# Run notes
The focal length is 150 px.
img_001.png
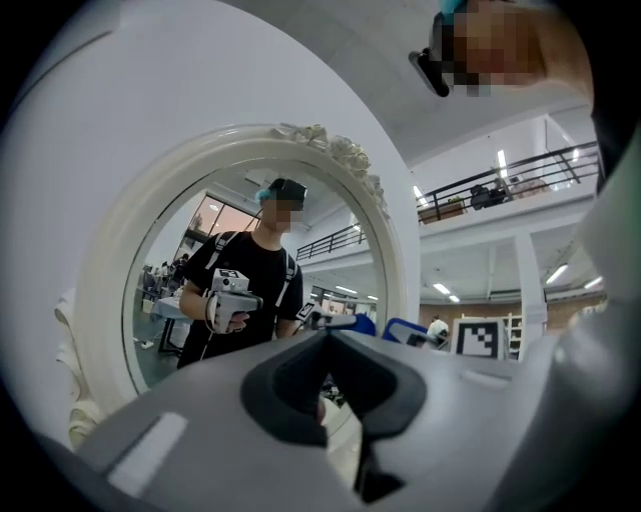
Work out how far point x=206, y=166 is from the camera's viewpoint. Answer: 14.5 centimeters
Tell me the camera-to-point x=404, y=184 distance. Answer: 62.1 centimeters
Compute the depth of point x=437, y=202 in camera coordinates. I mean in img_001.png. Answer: 245.3 centimeters
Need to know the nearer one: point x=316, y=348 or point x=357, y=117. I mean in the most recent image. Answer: point x=316, y=348
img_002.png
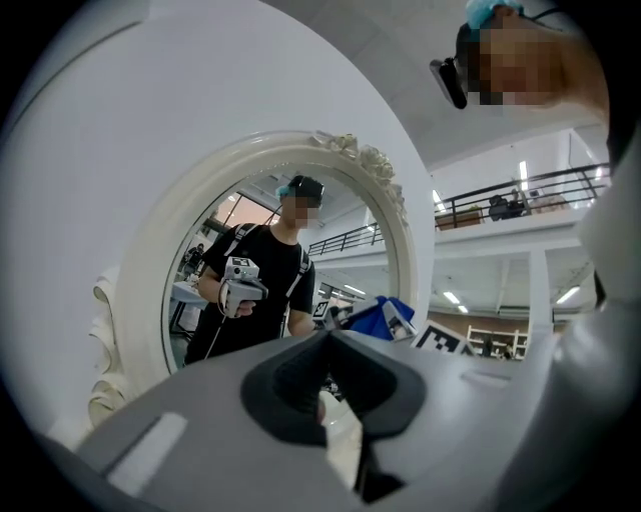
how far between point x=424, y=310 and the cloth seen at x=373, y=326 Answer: 33.4 centimeters
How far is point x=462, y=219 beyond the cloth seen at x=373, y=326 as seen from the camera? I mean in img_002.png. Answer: 185.9 centimeters
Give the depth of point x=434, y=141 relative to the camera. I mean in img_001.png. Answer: 255.3 centimeters
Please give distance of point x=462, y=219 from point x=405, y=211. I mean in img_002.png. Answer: 297.7 centimeters
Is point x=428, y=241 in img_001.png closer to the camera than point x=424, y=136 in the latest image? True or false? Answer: true
